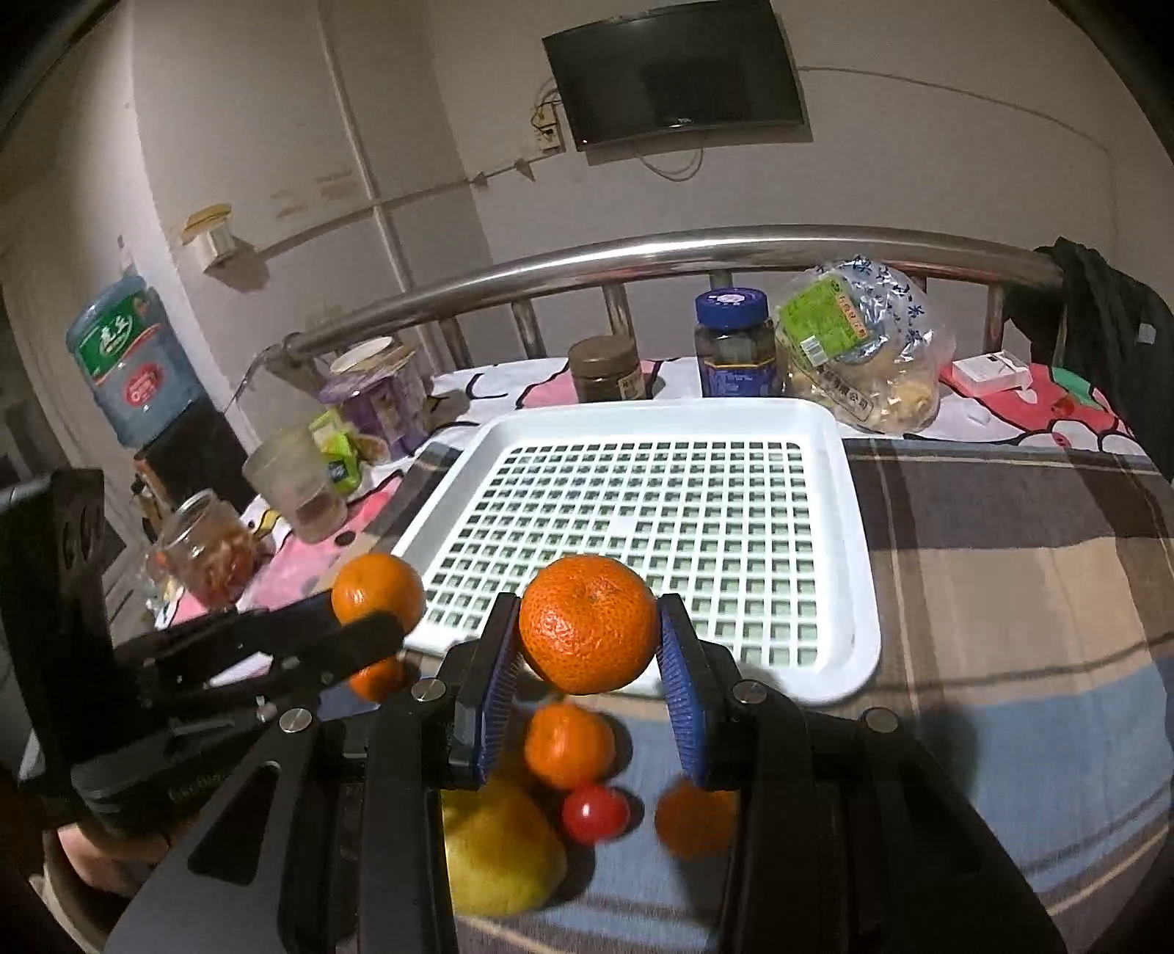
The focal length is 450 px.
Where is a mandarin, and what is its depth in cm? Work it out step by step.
Location: (588, 624)
Endpoints: (519, 624), (658, 624)
Size in the image = 658 - 519 = 139 px
Actual size ≈ 3.4 cm
Depth = focal length × actual size / size in the image = 450 × 3.4 / 139 = 11.0 cm
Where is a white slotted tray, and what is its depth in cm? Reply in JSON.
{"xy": [727, 501], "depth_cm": 31.1}
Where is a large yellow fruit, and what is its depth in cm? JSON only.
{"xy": [503, 853], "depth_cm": 13.1}
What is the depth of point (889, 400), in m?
0.328
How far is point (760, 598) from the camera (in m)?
0.244
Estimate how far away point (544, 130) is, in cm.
120.6
